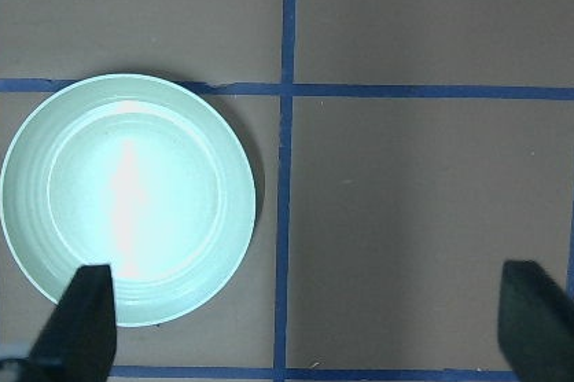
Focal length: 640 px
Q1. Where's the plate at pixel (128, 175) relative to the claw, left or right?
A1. My answer: left.

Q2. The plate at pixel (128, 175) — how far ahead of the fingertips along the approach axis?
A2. About 34.3 cm.

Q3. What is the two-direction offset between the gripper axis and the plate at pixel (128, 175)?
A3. Move the gripper 12.4 cm left and 7.6 cm down.

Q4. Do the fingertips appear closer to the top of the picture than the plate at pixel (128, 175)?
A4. No.

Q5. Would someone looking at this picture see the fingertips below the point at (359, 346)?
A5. No.

